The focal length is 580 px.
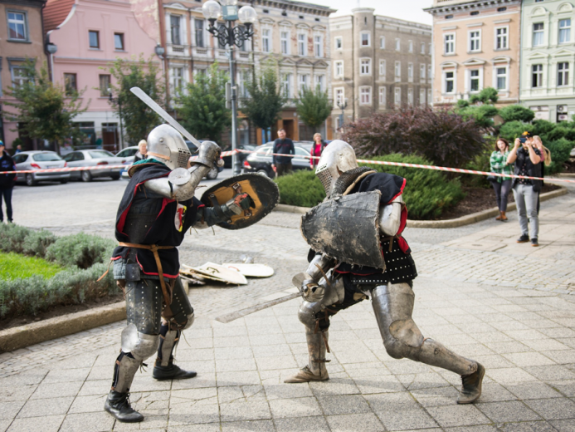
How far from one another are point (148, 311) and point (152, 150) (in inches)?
39.9

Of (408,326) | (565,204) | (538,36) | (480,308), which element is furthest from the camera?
(538,36)

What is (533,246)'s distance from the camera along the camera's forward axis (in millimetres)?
8797

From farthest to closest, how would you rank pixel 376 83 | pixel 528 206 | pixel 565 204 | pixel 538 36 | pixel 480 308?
pixel 376 83
pixel 538 36
pixel 565 204
pixel 528 206
pixel 480 308

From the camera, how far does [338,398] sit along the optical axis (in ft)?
12.4

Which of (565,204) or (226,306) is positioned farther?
(565,204)

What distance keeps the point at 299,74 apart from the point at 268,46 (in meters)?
3.84

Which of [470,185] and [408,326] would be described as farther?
[470,185]

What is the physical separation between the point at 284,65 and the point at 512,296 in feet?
139

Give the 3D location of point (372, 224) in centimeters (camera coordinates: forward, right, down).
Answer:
(325, 48, 5)

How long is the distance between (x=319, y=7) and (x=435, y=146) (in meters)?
38.6

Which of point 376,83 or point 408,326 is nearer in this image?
point 408,326

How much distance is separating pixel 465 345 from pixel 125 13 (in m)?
35.6

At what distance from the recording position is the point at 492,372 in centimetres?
410

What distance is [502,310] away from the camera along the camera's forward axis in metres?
5.60

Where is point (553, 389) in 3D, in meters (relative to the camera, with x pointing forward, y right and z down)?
(3.79, 1.74, 1.13)

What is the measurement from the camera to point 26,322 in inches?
202

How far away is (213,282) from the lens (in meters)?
6.99

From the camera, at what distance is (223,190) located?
418cm

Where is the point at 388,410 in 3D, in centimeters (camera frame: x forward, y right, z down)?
(356, 62, 120)

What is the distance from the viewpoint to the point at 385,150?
44.6ft

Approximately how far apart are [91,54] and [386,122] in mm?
25447

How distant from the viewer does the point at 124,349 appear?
350 cm
